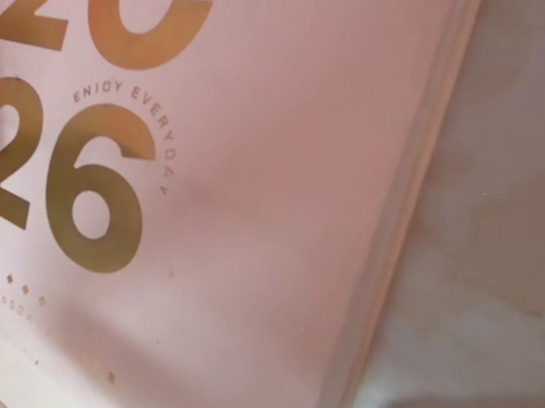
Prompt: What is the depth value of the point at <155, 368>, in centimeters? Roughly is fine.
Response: about 13 cm

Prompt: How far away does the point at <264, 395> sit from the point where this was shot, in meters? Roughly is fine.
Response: about 0.12 m

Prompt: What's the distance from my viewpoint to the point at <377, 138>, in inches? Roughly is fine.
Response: about 4 in

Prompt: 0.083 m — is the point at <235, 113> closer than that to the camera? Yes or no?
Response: no

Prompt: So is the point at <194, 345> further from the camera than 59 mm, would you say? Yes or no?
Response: yes

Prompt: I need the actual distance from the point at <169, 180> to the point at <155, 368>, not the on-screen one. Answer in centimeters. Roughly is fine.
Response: about 5 cm

